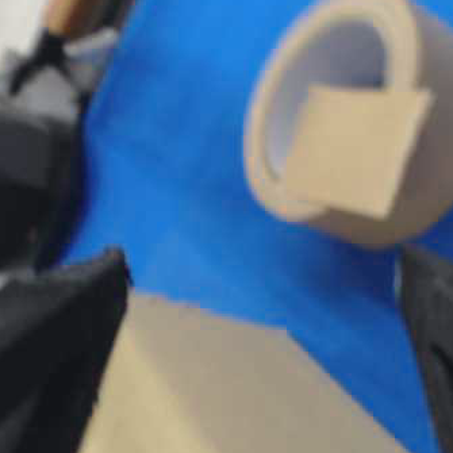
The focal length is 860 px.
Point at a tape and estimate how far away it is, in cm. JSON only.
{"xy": [371, 107], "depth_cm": 31.9}
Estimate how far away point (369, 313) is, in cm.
36.0
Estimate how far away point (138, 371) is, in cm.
27.2
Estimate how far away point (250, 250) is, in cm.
43.9
